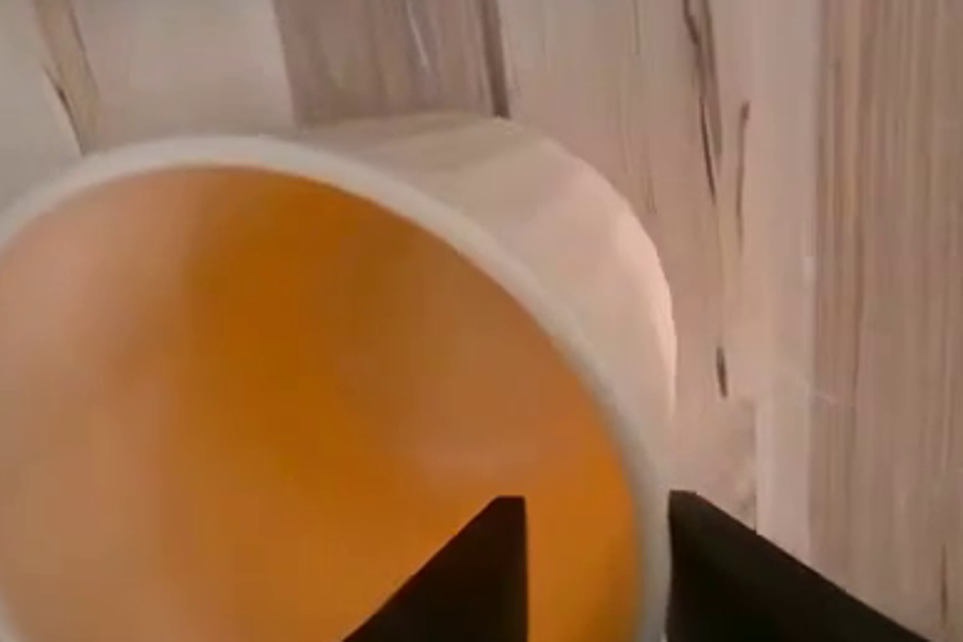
Input: how do i move the hand so it points straight at the beige cup, left/right and up/down
Answer in centimetres. Say it as you would aloud.
Output: Left by five centimetres, up by one centimetre.
Input: Going 3.6 centimetres along the direction the fingers point: short of the beige cup still?
Output: Yes.
